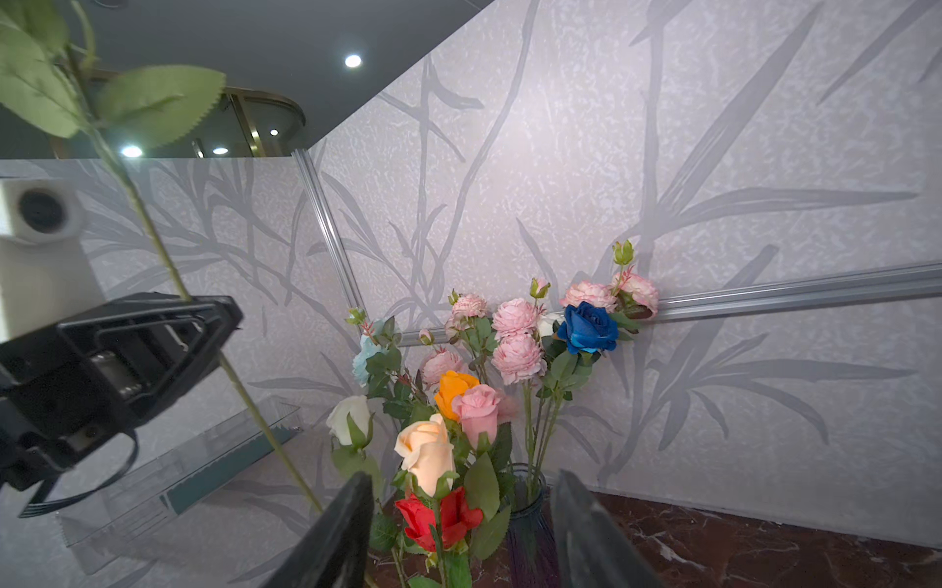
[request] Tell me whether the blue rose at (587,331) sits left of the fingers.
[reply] No
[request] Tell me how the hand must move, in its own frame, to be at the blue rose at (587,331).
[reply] 16.4 cm right, 13.5 cm down and 28.6 cm forward
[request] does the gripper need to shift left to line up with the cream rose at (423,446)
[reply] Yes
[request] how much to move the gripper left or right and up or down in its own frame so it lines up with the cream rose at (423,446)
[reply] 2.6 cm left and 13.2 cm down
